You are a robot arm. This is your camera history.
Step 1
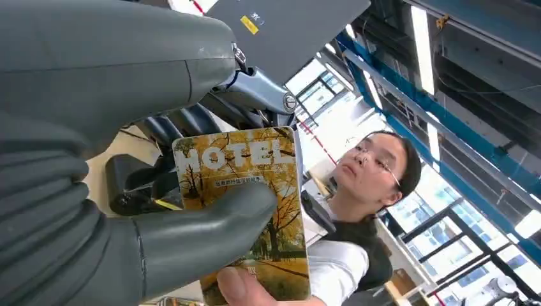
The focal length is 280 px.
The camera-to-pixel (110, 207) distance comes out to 46.4cm.
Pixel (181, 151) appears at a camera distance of 13.0cm.
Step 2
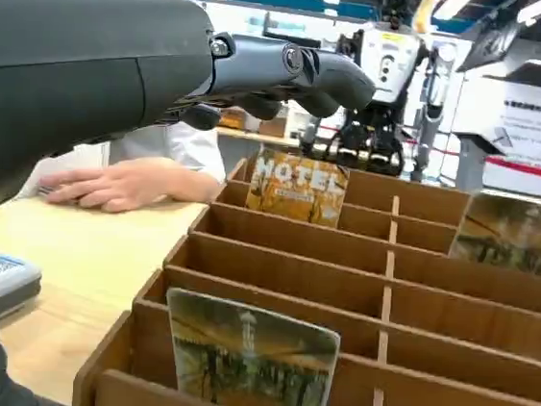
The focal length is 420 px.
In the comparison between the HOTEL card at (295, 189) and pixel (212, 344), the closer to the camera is pixel (212, 344).
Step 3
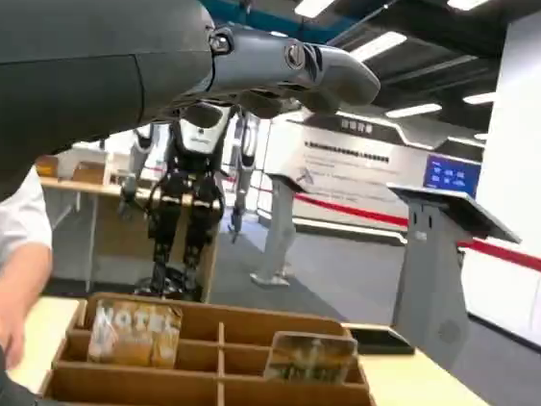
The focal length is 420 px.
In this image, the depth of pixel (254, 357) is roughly 27.8cm.
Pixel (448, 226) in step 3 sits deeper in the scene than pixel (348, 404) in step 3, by 112.2cm.
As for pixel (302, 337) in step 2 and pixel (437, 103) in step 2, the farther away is pixel (437, 103) in step 2.
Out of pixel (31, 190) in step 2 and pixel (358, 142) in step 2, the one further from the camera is pixel (358, 142) in step 2.
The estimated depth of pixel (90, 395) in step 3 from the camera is 23.8cm.
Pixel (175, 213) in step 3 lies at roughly 227.3cm from the camera.
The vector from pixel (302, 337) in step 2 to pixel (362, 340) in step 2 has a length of 5.6cm.
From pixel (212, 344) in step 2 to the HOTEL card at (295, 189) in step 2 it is 11.8cm.
